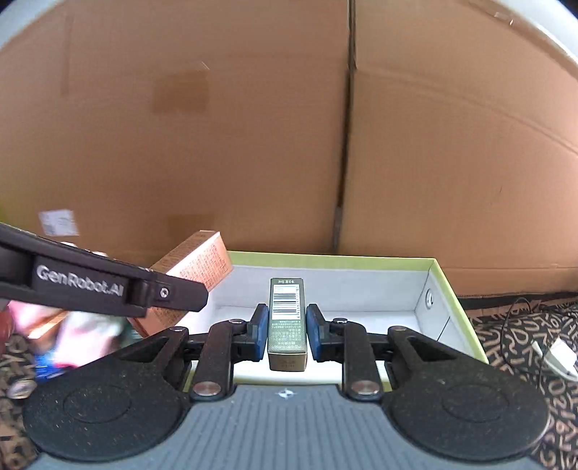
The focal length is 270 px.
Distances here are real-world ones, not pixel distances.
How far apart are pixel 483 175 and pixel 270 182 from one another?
26.1 cm

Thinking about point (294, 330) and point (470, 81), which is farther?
point (470, 81)

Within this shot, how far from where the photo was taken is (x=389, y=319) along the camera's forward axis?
31.5cm

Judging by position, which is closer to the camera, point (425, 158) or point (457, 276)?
point (425, 158)

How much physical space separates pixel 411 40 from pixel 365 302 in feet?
1.024

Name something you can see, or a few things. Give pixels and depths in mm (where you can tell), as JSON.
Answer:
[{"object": "barcode", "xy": [287, 315], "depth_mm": 122}, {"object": "copper box", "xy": [195, 268]}]

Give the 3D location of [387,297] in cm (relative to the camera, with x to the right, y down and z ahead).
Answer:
(12.4, 6.3, 31.7)

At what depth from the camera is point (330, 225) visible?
0.998 feet

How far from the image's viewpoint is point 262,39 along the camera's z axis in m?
0.209

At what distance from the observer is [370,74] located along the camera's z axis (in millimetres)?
220

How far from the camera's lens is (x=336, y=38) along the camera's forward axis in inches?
8.14

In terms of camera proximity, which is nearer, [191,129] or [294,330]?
[294,330]

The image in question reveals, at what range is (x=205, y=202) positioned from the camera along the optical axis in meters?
0.291

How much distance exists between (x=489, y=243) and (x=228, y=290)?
1.188 feet

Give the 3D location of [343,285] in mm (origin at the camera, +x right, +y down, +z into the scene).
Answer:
(67, 46, 316)

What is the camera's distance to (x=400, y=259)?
0.964ft

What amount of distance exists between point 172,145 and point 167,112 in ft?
0.121

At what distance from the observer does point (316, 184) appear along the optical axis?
0.282 meters
